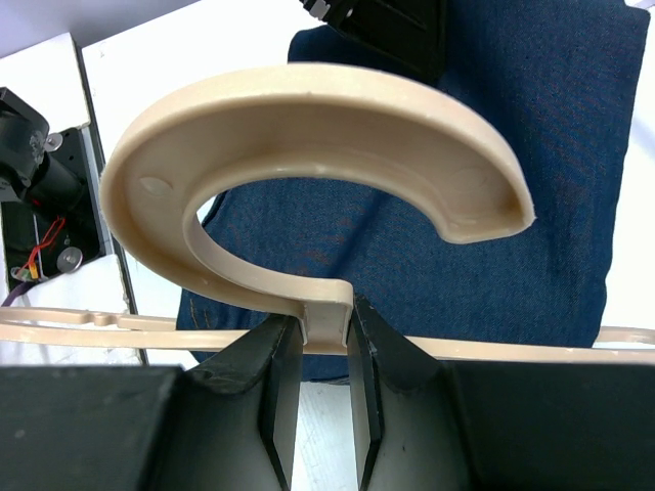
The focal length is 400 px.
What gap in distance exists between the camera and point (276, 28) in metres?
0.55

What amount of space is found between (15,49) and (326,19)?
2.039 feet

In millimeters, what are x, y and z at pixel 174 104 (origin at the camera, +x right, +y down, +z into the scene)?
(-24, -22, 64)

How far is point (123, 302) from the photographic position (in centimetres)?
42.1

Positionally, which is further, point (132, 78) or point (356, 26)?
point (132, 78)

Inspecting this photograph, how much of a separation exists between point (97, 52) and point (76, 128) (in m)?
0.14

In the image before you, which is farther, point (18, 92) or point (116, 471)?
point (18, 92)

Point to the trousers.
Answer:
(558, 205)

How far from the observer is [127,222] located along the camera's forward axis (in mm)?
84

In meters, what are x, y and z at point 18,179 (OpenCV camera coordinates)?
(-0.294, -0.062, 0.384)

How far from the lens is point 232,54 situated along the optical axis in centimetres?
54.2

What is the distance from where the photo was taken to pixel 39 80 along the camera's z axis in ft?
1.84

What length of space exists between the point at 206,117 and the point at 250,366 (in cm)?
4.7

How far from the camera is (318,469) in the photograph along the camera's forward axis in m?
0.34

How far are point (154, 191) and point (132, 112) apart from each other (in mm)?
522

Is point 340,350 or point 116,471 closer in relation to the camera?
point 116,471

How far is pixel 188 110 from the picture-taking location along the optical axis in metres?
0.06

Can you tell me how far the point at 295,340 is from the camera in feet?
0.35
